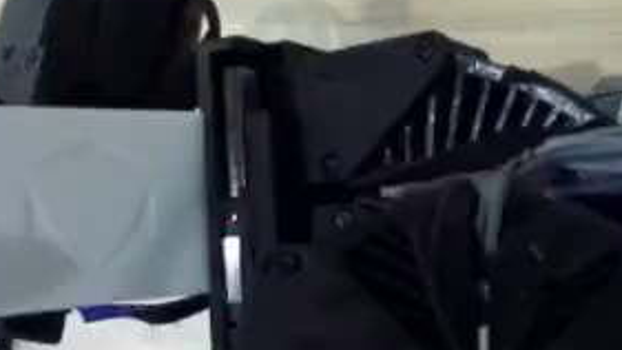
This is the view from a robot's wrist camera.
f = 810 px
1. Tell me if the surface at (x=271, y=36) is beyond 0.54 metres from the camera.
no
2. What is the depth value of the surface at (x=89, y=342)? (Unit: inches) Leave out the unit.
20.4
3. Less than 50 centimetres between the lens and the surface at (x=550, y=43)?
yes
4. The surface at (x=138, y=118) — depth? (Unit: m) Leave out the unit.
0.252
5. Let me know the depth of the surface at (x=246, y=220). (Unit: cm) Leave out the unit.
24.6
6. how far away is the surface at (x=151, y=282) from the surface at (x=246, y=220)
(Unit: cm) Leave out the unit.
3.3
